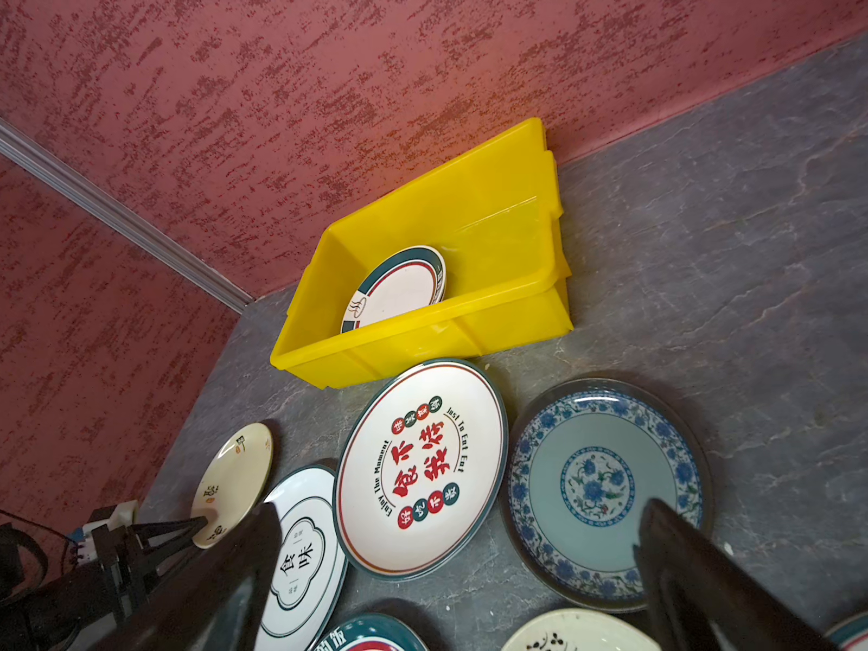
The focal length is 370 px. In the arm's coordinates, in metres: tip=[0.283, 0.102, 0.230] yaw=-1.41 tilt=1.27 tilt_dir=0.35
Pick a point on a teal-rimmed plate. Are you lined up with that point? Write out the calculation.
Teal-rimmed plate: pixel (606, 451)
Spot straight below the gripper: (624, 610)
Offset right in the image ≈ 0.013 m, after correcting for the viewing angle (in raw pixels, the point is left of the landing spot)
Offset up in the image ≈ 0.095 m
Image right, in the arm's axes = (cos(yaw), sin(yaw)) = (cos(-1.41), sin(-1.41)) = (0.160, -0.987)
Image up, in the arm's axes = (-sin(yaw), cos(yaw)) = (0.987, 0.160)
Move = offset right * image right + offset up * image up = 0.013 * (0.160, -0.987) + 0.095 * (0.987, 0.160) = (0.096, 0.002) m
New position = tip + move = (0.283, 0.102) + (0.096, 0.002) = (0.379, 0.104) m
Length of the move = sqrt(0.096^2 + 0.002^2) = 0.096 m
Lined up (within 0.02 m)? 0.096 >= 0.02, so no
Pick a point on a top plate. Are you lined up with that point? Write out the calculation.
Top plate: pixel (425, 451)
Spot straight below the gripper: (624, 610)
Offset right in the image ≈ -0.157 m
Offset up in the image ≈ 0.133 m
Image right, in the arm's axes = (cos(yaw), sin(yaw)) = (cos(-1.41), sin(-1.41)) = (0.160, -0.987)
Image up, in the arm's axes = (-sin(yaw), cos(yaw)) = (0.987, 0.160)
Move = offset right * image right + offset up * image up = -0.157 * (0.160, -0.987) + 0.133 * (0.987, 0.160) = (0.106, 0.176) m
New position = tip + move = (0.283, 0.102) + (0.106, 0.176) = (0.389, 0.278) m
Length of the move = sqrt(0.106^2 + 0.176^2) = 0.205 m
Lined up (within 0.02 m)? 0.205 >= 0.02, so no
